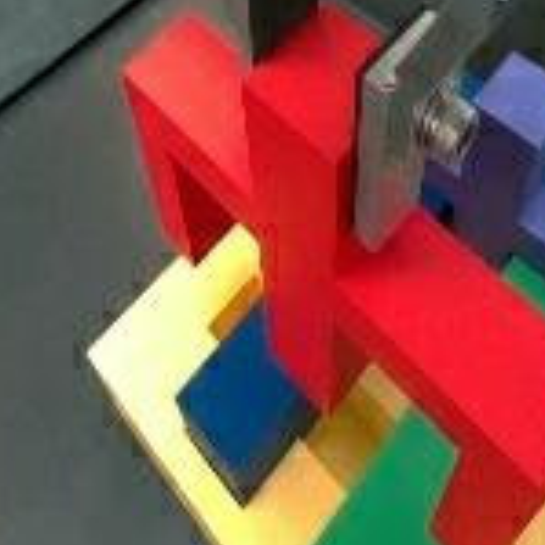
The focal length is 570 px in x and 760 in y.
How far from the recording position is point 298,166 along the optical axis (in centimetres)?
13.9

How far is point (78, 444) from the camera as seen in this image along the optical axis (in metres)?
0.318

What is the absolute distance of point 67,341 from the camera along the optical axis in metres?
0.349

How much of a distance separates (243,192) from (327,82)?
0.042 meters

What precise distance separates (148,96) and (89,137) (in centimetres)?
25.7

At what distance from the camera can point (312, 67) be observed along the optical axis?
5.51 inches

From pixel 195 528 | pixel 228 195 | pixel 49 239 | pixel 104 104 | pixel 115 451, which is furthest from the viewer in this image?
pixel 104 104

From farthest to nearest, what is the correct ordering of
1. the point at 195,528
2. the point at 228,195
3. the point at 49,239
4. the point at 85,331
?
the point at 49,239, the point at 85,331, the point at 195,528, the point at 228,195

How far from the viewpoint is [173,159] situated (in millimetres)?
201

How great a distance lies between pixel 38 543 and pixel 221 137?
0.685 feet

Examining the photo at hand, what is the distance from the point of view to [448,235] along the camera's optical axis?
0.155m

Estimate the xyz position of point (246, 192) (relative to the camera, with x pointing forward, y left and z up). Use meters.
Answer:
(0.168, 0.007, 0.018)

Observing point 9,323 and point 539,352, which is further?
point 9,323

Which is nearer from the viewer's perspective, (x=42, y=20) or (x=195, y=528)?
(x=195, y=528)

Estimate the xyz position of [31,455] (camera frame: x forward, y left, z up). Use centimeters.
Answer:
(31.8, 13.3, -7.6)

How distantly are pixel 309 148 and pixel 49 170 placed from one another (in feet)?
1.085

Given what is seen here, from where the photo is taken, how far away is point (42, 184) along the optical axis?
0.409m

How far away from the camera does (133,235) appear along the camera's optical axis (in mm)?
380

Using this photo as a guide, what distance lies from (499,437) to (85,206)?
0.326 metres

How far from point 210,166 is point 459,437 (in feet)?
0.308

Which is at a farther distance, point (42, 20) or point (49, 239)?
point (42, 20)

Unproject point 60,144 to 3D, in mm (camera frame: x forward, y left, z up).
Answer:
(425, 155, 70)

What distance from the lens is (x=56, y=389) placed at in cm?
33.5
